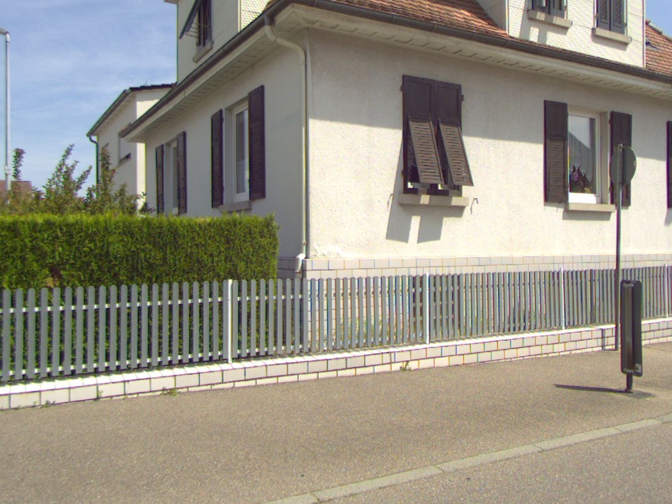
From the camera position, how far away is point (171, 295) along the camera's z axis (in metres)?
6.08

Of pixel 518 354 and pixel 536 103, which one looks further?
pixel 536 103

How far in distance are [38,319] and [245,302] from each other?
206 centimetres

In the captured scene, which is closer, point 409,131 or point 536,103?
point 409,131

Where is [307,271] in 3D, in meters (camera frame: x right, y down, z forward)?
(-0.37, 0.24, 7.62)

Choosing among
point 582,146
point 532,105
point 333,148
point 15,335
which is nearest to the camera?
point 15,335

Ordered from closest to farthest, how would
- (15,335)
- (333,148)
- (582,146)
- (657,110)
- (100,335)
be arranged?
(15,335) → (100,335) → (333,148) → (582,146) → (657,110)

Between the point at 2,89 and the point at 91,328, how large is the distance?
10381 mm

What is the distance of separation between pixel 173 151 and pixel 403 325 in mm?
6826

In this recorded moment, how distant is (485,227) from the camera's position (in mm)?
9416

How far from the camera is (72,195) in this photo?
273 inches

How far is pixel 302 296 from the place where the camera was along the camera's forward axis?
719 centimetres

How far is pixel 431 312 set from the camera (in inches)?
299

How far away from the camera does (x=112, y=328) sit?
6.02m

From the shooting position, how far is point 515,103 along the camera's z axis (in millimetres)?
9782

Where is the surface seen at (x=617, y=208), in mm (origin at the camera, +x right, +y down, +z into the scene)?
(5318, -784, 11294)

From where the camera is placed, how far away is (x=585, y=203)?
419 inches

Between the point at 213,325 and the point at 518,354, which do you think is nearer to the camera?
the point at 213,325

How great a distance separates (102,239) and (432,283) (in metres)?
4.02

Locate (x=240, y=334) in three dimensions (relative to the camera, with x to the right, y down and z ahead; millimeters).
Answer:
(-1044, 868, 6363)

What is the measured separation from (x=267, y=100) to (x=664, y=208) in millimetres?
8506

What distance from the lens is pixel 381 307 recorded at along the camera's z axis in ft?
26.4

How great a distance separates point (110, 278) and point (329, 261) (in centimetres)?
290
